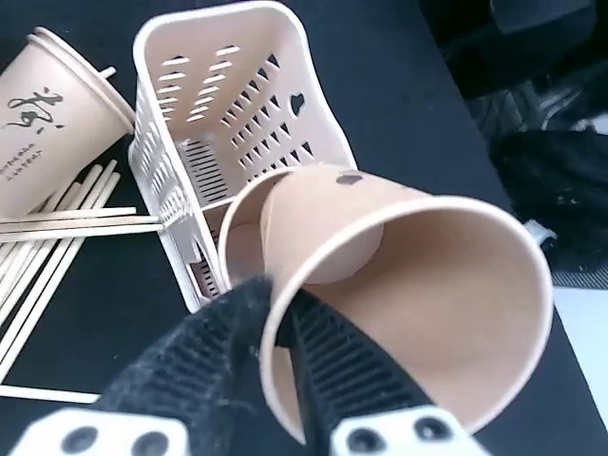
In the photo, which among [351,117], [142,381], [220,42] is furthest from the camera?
[351,117]

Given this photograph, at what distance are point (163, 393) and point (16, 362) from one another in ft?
0.797

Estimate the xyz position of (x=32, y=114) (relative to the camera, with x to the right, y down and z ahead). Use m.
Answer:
(-0.140, -0.056, 0.228)

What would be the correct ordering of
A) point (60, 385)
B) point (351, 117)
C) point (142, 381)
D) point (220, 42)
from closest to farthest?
point (142, 381) < point (220, 42) < point (60, 385) < point (351, 117)

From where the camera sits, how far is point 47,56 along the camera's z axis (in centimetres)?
22.3

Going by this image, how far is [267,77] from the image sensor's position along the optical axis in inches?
9.53

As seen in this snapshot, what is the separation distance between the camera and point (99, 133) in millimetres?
247

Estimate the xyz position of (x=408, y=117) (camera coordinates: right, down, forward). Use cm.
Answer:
(10.1, -9.5, 39.5)

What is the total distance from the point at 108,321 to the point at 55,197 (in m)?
0.089

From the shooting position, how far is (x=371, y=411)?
86mm

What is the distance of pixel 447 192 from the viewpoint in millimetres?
405

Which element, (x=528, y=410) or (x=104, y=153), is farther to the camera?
(x=528, y=410)

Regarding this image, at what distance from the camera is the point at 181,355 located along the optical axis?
0.096 meters

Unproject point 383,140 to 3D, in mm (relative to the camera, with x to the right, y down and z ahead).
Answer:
(75, -72, 383)

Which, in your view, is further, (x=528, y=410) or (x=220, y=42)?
(x=528, y=410)

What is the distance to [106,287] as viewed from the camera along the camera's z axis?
0.292 metres

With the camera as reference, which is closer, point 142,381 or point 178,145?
point 142,381

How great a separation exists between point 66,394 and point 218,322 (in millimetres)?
232

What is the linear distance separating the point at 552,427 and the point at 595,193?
56.4cm

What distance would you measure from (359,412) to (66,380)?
260 mm

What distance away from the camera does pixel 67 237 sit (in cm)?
28.5

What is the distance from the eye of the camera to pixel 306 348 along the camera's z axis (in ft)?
0.342

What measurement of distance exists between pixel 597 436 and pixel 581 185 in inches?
21.40
